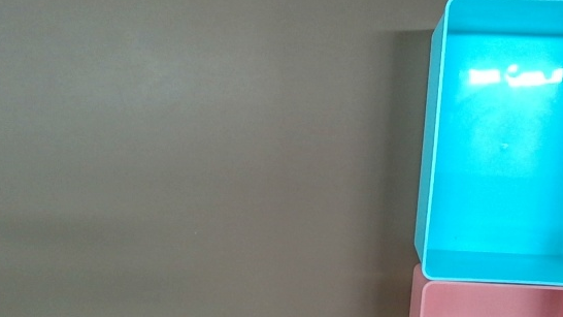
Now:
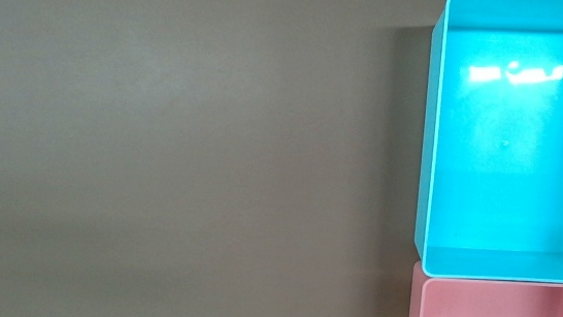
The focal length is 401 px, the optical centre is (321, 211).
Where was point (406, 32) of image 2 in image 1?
[406, 36]
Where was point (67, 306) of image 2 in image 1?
[67, 308]
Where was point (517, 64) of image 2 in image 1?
[516, 67]
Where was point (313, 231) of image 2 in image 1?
[314, 234]
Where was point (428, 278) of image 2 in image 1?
[428, 281]
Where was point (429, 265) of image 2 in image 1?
[429, 268]
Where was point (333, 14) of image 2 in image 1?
[333, 18]
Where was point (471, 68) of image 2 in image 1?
[471, 71]
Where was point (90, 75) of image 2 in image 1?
[91, 79]
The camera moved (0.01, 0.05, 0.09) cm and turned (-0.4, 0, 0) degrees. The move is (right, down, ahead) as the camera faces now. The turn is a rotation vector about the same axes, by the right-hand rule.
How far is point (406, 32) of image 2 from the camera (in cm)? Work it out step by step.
Same point in image 1: (406, 36)
Lens distortion: small
Corrected for the turn = (406, 36) rotated by (0.4, 0, 0) degrees = (406, 33)
Shift in y = 33 - 32 = 1 px, too small to triangulate
Depth by eye ≈ 51.5 cm
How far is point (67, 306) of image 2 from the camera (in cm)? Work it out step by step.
Same point in image 1: (67, 308)
Lens distortion: small
Corrected for the turn = (67, 308) rotated by (0.4, 0, 0) degrees = (67, 305)
Shift in y = 305 - 306 = -1 px, too small to triangulate
Depth by eye ≈ 60.4 cm
